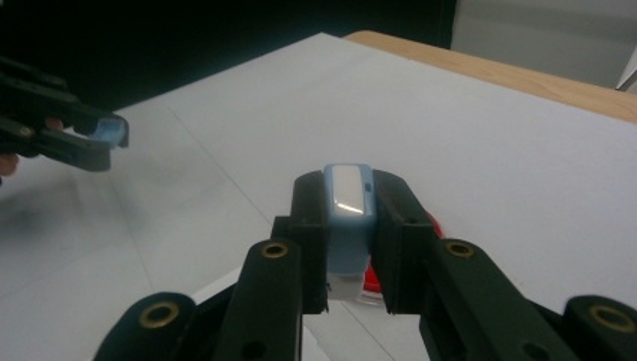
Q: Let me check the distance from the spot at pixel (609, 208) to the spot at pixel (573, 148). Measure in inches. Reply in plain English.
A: 2.7 in or so.
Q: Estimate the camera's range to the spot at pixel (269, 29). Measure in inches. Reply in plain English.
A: That's 31.1 in.
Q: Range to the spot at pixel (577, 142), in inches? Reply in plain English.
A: Somewhere near 10.9 in.
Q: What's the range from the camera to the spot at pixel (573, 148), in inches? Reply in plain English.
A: Roughly 10.7 in.
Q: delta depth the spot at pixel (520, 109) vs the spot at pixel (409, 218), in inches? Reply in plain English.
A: I'd say 9.9 in.
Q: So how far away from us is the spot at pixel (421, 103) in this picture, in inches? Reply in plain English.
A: Depth: 14.1 in.
